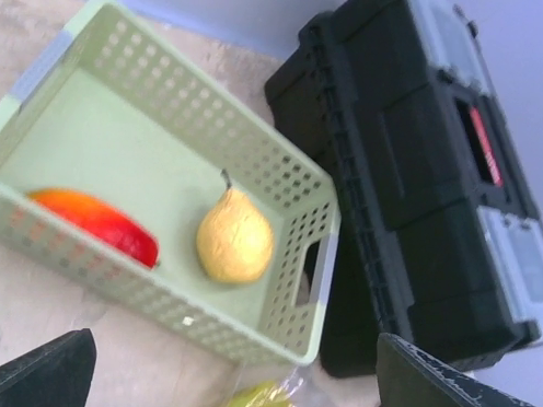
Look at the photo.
To reach the green basket seen at (113, 125), the yellow pear would have to move horizontally in the image, toward the left.
The answer for where the green basket seen at (113, 125) is vertically in the image relative to the yellow pear is up.
